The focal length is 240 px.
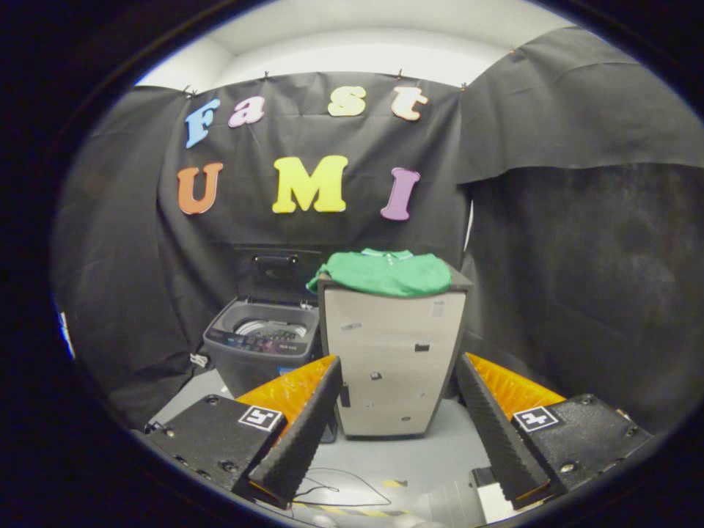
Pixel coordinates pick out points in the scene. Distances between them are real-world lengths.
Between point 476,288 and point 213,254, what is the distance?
4.546ft

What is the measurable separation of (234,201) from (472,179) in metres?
1.145

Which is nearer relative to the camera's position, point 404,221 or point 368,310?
point 368,310

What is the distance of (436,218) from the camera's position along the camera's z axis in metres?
1.143

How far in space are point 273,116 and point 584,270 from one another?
1476mm

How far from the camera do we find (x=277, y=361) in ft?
2.036

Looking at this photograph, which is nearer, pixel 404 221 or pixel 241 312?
pixel 241 312

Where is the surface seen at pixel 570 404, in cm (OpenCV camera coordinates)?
(8.6, 6.9, 5.0)

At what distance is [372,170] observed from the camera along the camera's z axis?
3.557ft

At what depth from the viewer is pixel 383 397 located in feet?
2.220

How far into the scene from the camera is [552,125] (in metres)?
0.379

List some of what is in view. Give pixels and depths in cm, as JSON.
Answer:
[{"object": "folded green cloth garment", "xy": [383, 272], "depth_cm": 59.8}, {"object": "grey top-loading washing machine", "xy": [260, 350], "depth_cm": 63.9}, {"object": "tall beige cabinet", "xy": [391, 359], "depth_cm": 61.9}]

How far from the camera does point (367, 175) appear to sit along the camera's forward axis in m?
1.092

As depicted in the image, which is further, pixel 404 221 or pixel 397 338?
pixel 404 221

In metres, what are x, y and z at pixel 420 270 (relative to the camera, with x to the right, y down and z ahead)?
(0.176, 0.018, 0.603)

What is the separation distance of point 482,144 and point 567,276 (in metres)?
0.700

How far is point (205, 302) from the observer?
4.136ft

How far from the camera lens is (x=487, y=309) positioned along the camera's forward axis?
91.8 centimetres
